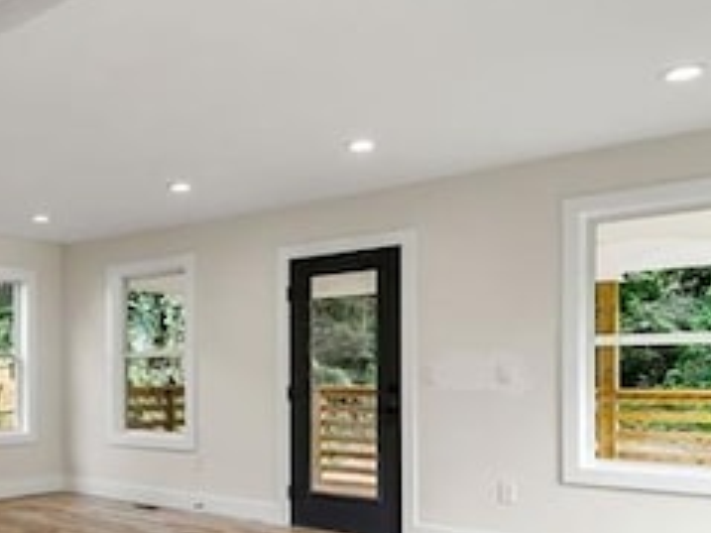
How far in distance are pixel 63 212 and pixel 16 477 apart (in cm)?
253

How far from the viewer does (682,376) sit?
226 inches

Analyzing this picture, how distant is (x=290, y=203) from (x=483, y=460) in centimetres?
230

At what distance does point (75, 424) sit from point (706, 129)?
5374mm

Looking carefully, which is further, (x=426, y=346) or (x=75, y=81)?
(x=426, y=346)

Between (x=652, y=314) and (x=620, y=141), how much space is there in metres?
1.27

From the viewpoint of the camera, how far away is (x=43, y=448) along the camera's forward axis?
22.7 ft

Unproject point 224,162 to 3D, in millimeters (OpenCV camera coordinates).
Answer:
(-825, -612, 4883)

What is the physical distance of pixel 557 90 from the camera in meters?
4.05

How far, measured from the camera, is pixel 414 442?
5376 mm

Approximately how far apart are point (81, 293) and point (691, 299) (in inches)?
190

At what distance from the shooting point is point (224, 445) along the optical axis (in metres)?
6.20

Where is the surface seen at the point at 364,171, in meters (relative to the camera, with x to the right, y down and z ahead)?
(-0.01, -0.57, 5.28)

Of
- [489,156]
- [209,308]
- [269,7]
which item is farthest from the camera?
[209,308]

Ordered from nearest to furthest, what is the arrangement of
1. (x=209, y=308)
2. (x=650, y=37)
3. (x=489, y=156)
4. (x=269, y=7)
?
1. (x=269, y=7)
2. (x=650, y=37)
3. (x=489, y=156)
4. (x=209, y=308)

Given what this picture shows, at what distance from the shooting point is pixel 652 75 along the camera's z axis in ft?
13.0

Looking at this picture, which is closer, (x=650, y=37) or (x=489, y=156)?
(x=650, y=37)

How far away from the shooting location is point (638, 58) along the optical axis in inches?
147

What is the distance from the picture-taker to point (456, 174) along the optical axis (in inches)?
215

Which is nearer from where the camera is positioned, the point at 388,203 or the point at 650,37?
the point at 650,37

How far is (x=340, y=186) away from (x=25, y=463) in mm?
3830

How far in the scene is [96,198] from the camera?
5.57 metres

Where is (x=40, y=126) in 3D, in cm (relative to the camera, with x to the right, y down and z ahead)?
(-161, -71, 393)
